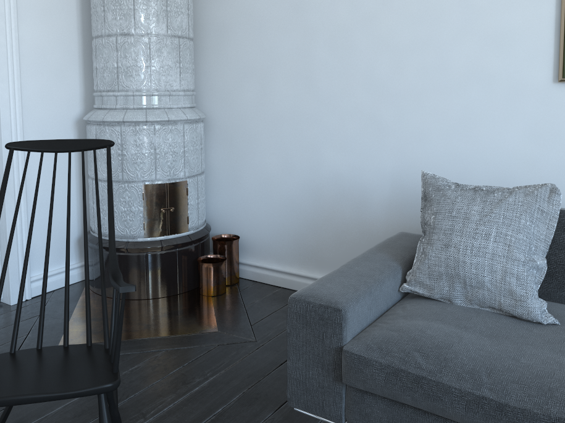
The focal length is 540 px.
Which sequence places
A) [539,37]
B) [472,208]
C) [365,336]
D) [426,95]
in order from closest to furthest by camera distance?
[365,336]
[472,208]
[539,37]
[426,95]

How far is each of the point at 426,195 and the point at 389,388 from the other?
0.82 metres

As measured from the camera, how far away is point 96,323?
2.89m

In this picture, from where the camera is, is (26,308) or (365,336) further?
(26,308)

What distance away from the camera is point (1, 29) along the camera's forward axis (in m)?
2.82

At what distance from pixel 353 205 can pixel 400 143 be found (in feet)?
1.46

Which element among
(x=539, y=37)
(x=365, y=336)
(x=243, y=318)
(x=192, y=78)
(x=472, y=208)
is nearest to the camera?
(x=365, y=336)

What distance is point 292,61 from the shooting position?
3062 mm

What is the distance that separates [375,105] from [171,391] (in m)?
1.67

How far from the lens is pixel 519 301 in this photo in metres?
1.92

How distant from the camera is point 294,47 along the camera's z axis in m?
3.03

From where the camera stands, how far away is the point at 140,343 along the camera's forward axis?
2.66m

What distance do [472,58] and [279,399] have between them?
1.73m

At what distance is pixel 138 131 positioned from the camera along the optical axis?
3008 mm

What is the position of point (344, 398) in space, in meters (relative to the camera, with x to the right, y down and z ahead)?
(0.21, 0.61, 1.88)

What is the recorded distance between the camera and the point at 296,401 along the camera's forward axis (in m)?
1.99

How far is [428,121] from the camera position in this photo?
2.69 meters

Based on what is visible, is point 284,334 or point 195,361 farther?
point 284,334

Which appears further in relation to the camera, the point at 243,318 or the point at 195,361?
the point at 243,318

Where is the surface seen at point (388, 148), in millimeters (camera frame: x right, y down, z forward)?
(558, -329, 2841)

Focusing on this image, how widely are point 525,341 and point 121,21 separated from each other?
2.49 m

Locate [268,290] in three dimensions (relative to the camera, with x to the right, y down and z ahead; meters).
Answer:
(-0.08, 0.46, 3.34)

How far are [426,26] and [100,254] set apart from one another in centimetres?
184
